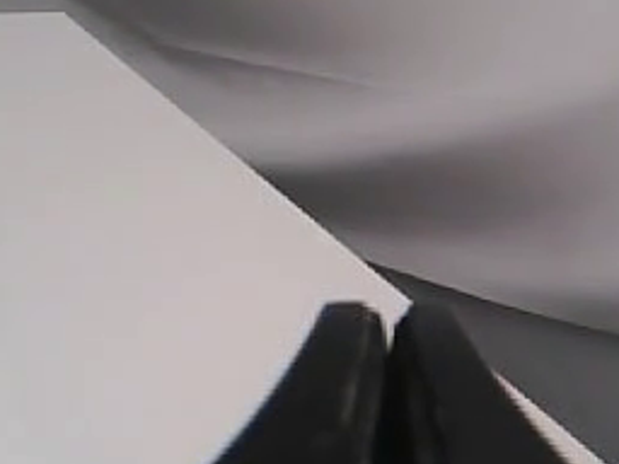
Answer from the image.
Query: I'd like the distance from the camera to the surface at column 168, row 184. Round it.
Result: approximately 95 cm
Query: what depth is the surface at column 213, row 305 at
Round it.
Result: approximately 83 cm
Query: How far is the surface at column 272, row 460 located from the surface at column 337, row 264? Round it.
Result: approximately 83 cm
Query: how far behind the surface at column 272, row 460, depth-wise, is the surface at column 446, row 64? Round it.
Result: approximately 91 cm
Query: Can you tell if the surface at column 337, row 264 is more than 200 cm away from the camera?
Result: no
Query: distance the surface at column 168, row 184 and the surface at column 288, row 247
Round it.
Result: approximately 11 cm
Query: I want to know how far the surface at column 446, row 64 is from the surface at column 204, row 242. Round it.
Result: approximately 27 cm
